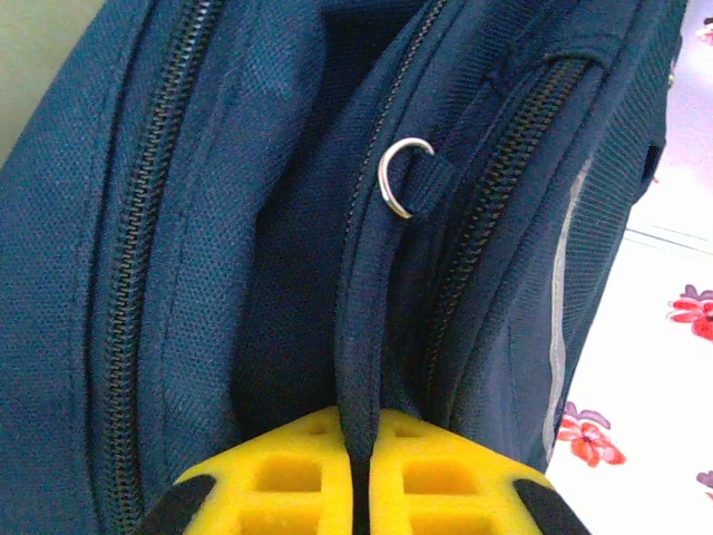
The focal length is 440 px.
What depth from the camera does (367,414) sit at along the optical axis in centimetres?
7.5

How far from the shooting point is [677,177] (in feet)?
1.955

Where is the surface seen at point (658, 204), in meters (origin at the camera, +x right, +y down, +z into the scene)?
(0.471, -0.098, 0.676)

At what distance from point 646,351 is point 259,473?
0.822 metres

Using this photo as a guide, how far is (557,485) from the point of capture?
71.0 cm

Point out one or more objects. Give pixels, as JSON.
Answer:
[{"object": "small metal ring", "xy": [403, 180]}]

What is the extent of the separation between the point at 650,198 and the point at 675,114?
0.700ft

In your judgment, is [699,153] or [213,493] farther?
[699,153]

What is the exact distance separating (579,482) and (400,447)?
2.573 ft

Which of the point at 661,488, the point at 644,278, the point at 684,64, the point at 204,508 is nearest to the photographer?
the point at 204,508

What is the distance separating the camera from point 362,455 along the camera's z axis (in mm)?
75

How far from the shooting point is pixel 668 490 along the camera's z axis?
0.646 metres

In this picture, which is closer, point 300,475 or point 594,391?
point 300,475

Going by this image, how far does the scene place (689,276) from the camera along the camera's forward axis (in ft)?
2.374

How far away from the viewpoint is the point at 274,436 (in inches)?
2.99

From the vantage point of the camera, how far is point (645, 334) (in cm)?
72.5

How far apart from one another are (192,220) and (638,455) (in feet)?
2.671

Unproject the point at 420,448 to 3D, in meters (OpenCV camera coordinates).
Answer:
(0.011, 0.030, 0.073)
